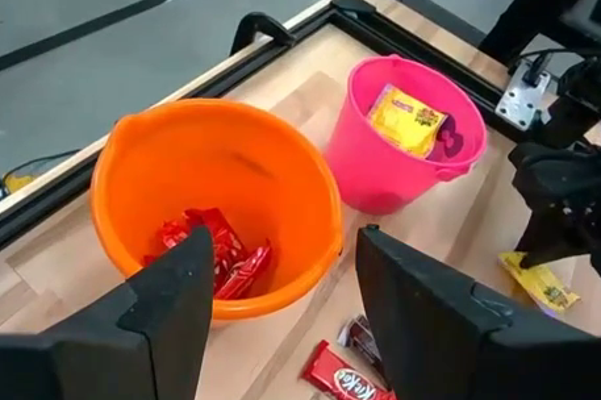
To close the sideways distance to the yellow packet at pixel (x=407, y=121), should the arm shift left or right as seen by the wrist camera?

Right

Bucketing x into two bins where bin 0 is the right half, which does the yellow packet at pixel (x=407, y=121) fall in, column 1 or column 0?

Column 0

